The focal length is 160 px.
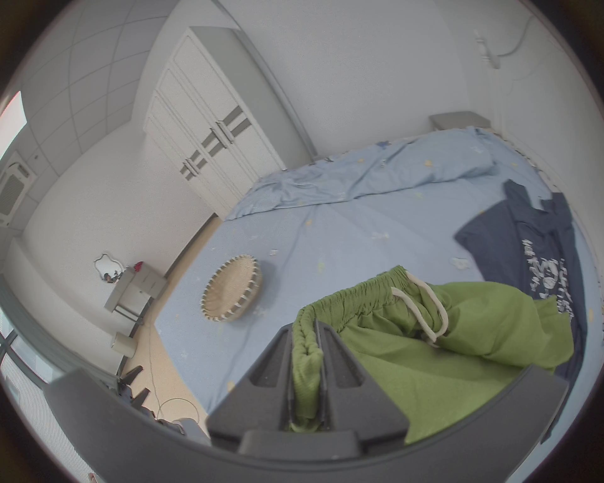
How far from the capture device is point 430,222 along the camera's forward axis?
1.275 feet

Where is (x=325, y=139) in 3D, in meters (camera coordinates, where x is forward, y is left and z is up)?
(1.461, -0.247, 1.027)

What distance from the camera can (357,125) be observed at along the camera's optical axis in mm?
1238

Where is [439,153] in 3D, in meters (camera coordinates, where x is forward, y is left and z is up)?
(0.450, -0.523, 0.335)

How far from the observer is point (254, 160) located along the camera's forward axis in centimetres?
134.3

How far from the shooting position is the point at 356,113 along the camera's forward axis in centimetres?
115.4

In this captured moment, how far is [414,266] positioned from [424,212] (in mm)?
200

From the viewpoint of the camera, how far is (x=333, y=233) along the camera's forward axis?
55.7cm

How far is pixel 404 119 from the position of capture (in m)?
1.023

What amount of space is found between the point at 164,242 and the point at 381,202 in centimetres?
323.6

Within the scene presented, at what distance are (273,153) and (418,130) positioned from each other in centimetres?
126.8

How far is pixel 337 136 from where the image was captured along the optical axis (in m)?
1.395

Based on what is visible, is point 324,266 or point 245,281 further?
point 245,281

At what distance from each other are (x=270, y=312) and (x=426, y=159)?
29.85 inches

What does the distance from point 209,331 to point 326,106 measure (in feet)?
5.905

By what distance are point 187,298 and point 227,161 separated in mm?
1310

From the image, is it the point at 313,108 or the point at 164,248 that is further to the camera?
the point at 164,248

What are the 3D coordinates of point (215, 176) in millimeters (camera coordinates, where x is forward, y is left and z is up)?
(1669, 984, 748)

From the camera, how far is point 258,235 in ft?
2.652

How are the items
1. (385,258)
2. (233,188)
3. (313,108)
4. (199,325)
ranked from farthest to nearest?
(233,188), (313,108), (199,325), (385,258)

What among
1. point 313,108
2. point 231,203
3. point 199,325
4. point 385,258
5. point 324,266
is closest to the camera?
point 385,258

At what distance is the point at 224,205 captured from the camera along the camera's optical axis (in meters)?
2.094

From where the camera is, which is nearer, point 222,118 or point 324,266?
point 324,266
